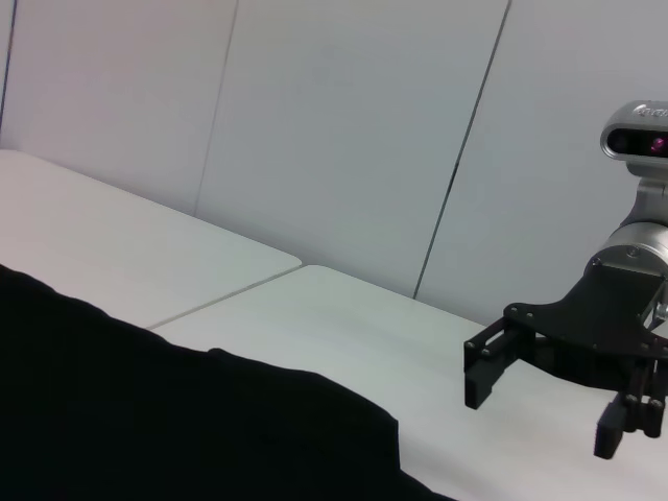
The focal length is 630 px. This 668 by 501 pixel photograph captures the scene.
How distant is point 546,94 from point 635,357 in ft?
1.762

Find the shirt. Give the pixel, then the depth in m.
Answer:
[156, 418], 0.459 m

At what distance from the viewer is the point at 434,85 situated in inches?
33.50

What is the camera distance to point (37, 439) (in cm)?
40.6

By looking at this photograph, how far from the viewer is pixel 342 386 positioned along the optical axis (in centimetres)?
55.8

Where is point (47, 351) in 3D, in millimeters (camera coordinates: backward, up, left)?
(-507, -77, 221)

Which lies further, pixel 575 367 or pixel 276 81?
pixel 276 81

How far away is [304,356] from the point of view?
62.9 centimetres

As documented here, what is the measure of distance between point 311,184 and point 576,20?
1.330 ft

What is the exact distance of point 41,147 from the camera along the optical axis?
3.598 ft

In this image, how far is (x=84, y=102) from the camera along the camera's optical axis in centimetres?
104.9

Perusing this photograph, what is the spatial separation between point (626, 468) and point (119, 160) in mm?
844

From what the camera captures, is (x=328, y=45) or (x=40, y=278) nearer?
(x=40, y=278)

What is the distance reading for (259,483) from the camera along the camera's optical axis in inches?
16.10

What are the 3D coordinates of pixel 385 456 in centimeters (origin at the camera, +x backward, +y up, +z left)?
(-47.0, -14.9, -4.3)

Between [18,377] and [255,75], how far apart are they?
601 mm

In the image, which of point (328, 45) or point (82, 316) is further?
point (328, 45)

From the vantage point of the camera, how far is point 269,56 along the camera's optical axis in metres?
0.925
